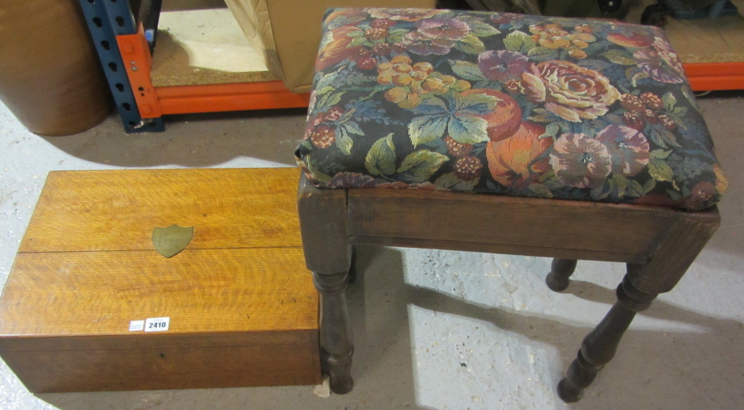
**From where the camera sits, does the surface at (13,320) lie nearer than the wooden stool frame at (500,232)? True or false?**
False

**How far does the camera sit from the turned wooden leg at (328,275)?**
41 inches

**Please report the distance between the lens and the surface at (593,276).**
58 inches

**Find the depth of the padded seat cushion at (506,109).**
38 inches

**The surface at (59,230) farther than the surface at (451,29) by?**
8 inches

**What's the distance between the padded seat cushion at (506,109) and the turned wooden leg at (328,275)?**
12 inches

